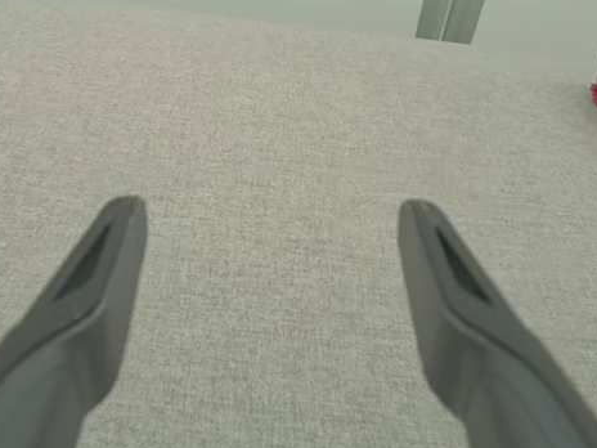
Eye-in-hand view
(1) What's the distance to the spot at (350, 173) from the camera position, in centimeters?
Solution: 31.5 cm
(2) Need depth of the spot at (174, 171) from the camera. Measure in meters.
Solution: 0.300 m
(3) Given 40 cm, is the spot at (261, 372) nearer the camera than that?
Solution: yes
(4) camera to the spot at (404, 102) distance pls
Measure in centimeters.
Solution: 38.6 cm
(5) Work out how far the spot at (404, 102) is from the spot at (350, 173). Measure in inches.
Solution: 3.7 in
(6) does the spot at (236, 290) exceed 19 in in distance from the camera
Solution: no
